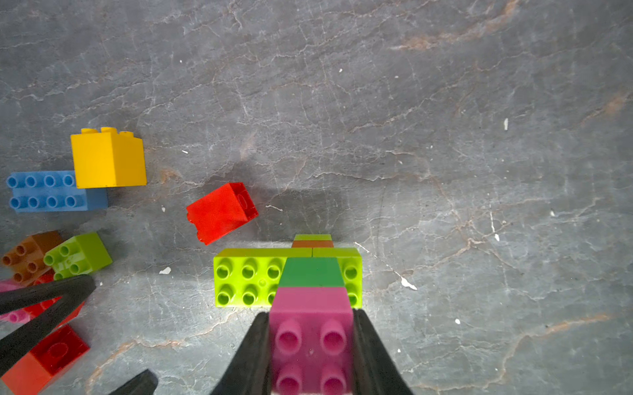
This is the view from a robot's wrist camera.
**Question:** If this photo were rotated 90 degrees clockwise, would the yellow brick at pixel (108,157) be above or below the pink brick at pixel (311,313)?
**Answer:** above

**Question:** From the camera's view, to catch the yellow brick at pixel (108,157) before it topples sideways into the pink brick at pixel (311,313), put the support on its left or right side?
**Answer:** right

